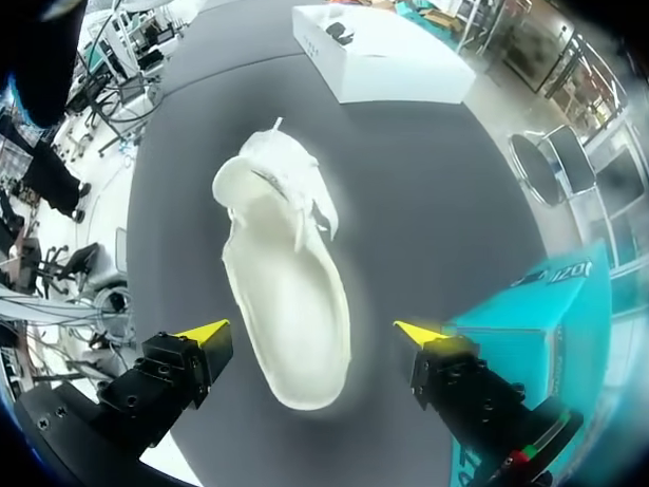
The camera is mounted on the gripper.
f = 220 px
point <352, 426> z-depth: 19.7 cm
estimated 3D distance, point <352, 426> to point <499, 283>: 28.0 cm
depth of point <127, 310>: 21.7 cm
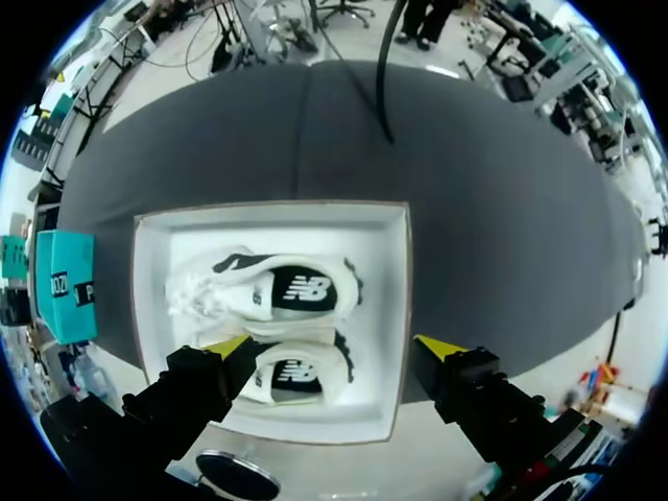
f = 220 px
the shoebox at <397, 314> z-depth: 22.7 cm
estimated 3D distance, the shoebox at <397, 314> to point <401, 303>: 1.5 cm
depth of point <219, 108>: 33.8 cm
